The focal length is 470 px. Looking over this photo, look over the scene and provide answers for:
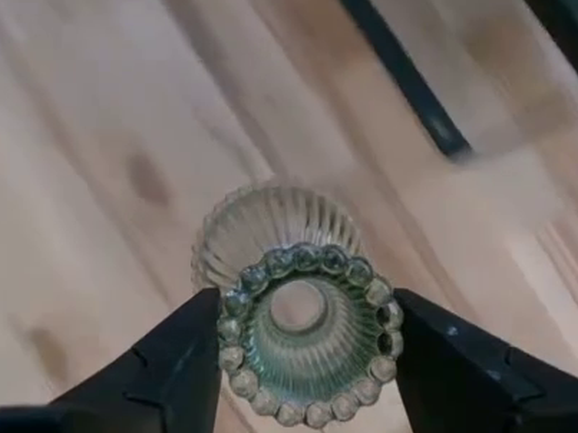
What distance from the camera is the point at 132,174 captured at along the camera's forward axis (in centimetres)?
26.1

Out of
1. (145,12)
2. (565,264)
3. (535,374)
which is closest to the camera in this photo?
(535,374)

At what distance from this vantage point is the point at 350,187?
0.819ft

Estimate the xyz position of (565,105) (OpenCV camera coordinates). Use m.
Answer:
(0.145, -0.058, 0.252)

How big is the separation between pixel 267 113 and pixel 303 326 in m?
0.175

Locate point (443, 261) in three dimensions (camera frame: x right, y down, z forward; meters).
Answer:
(0.079, 0.023, 0.242)

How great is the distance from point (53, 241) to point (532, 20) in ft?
0.949

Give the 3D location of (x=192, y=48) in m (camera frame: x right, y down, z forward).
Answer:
(-0.057, -0.099, 0.273)

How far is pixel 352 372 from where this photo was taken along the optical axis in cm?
9.7

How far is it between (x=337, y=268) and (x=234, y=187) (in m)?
0.161

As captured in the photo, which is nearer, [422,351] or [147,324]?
[422,351]

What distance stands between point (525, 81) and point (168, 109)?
19.6 centimetres

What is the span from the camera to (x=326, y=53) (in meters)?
0.264

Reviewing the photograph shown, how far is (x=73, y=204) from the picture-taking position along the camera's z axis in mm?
260

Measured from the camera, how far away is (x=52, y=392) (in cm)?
24.2

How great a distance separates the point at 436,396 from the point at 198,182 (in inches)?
7.76

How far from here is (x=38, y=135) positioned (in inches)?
10.78

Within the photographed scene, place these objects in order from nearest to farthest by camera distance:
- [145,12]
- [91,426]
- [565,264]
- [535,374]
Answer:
1. [91,426]
2. [535,374]
3. [565,264]
4. [145,12]

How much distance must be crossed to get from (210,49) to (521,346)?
0.231m

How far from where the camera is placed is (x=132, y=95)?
0.893 ft

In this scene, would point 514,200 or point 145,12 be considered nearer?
point 514,200

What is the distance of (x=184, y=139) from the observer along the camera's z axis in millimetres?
262
